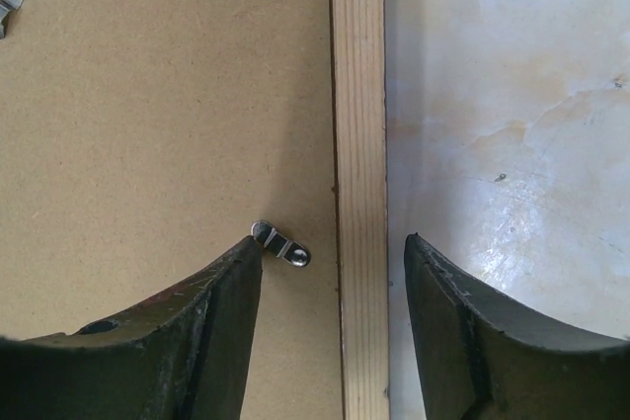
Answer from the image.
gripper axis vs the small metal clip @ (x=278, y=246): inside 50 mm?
Yes.
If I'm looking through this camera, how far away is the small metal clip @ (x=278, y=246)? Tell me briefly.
156 mm from the camera.
